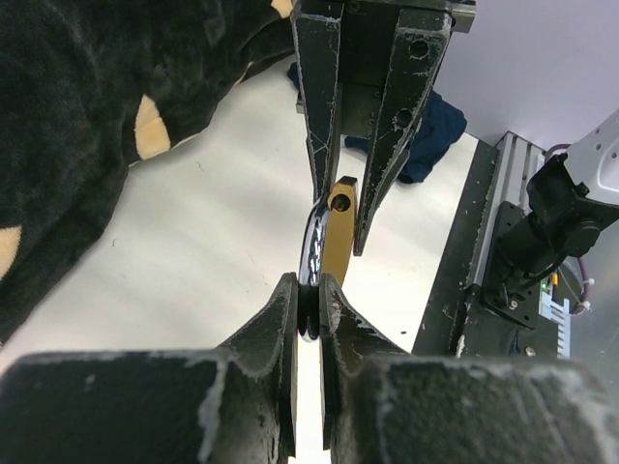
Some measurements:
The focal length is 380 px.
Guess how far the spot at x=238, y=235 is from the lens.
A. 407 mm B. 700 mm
A. 407 mm
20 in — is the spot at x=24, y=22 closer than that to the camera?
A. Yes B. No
A. Yes
